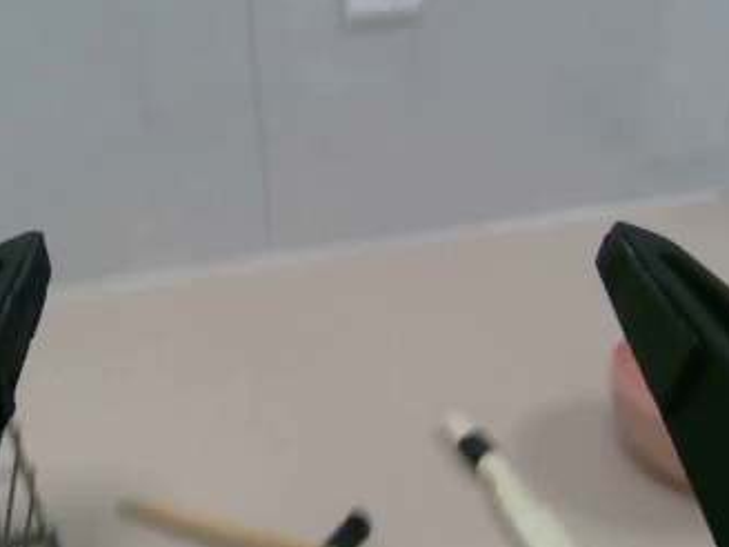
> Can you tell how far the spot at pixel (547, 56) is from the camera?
0.906 meters from the camera.
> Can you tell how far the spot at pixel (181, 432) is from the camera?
0.541 meters from the camera.
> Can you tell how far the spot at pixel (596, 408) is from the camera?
0.575 meters from the camera.
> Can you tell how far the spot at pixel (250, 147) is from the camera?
0.834 meters from the camera.
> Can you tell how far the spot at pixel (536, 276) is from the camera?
0.799 meters from the camera.
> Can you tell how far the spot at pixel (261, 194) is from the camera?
0.860 meters from the camera.
